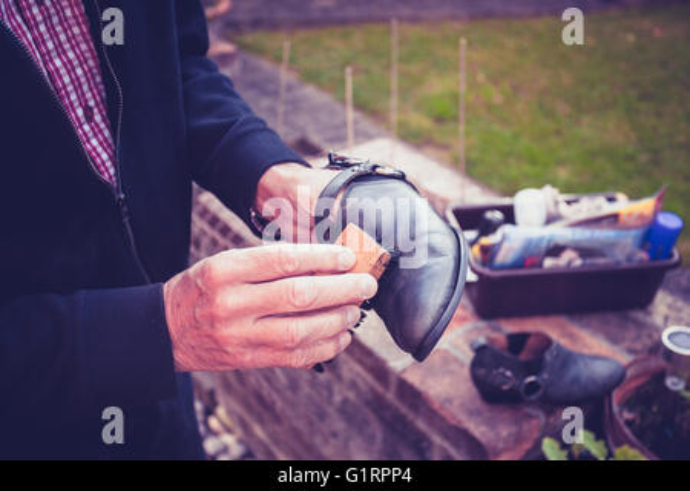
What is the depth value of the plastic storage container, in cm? 118.8
